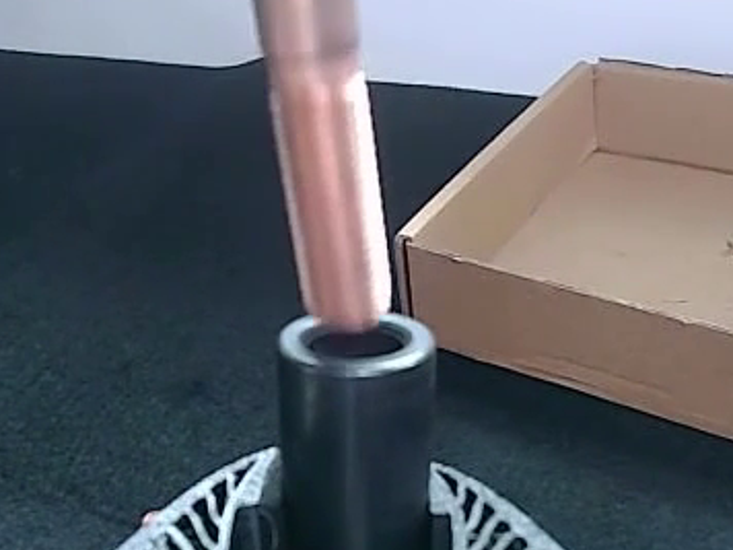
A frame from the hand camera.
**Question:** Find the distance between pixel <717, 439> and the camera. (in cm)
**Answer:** 28 cm

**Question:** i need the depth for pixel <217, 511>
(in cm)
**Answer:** 12 cm

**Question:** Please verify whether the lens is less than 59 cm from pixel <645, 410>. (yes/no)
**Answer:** Yes

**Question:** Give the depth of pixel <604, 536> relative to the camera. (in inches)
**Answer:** 10 in

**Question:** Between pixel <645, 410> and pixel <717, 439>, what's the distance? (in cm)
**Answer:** 2 cm

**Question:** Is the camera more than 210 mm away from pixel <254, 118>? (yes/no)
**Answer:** Yes

